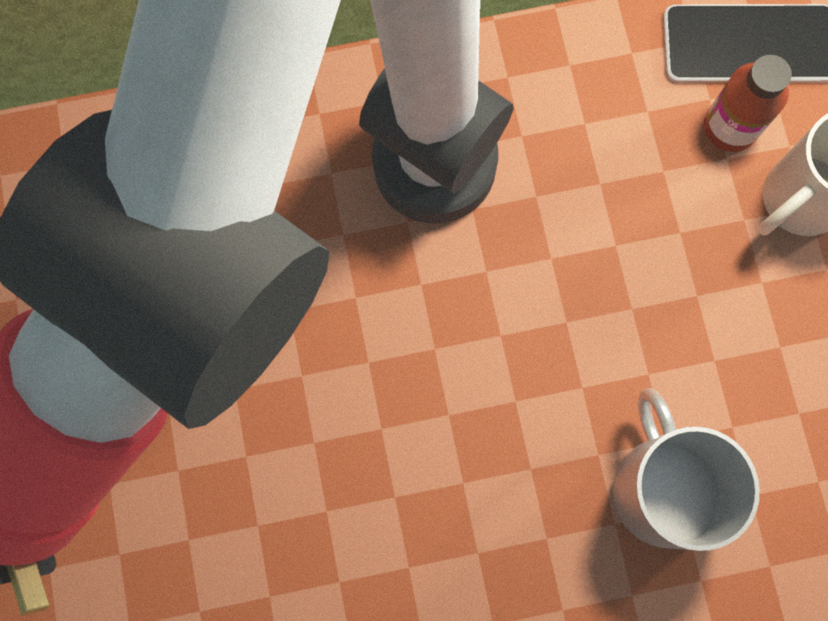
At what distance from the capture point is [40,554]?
1.435 ft

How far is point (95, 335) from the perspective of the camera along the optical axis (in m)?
0.34

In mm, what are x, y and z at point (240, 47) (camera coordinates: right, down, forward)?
(-52, -79, 307)

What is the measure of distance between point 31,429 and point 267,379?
1.495 feet

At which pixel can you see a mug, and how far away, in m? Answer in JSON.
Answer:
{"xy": [684, 484], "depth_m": 0.807}

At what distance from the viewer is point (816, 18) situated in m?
0.89

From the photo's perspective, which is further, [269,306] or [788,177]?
[788,177]

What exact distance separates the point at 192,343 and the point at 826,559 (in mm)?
642

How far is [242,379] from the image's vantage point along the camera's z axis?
374 millimetres

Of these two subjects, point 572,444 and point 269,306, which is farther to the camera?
point 572,444

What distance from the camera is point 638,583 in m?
0.80

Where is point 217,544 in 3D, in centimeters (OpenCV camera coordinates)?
(-15.5, 18.4, 80.5)

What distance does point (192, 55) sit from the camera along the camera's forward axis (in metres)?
0.31

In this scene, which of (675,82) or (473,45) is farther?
(675,82)

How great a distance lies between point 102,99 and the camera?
34.81 inches

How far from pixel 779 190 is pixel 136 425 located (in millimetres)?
604

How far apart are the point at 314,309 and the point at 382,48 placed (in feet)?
0.96

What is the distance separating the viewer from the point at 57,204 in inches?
12.98
